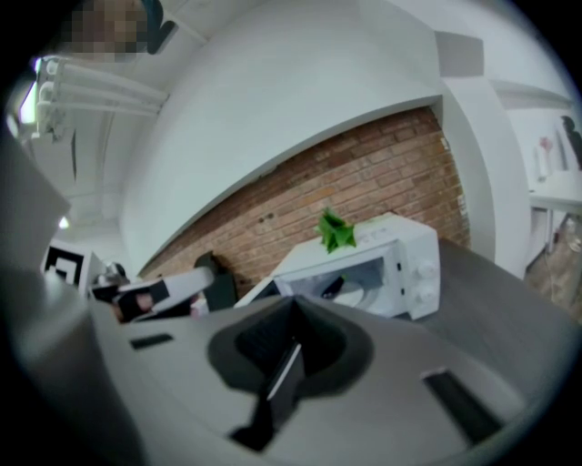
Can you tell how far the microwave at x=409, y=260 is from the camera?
The camera is 238 mm from the microwave at x=409, y=260.
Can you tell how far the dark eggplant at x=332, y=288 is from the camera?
The camera is 465 mm from the dark eggplant at x=332, y=288.
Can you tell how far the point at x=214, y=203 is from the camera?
The camera is 788 mm from the point at x=214, y=203.
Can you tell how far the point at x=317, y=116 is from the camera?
The camera is 468 mm from the point at x=317, y=116.
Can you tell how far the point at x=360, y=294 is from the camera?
The camera is 419 mm from the point at x=360, y=294.
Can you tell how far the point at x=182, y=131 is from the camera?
The camera is 723 mm from the point at x=182, y=131.
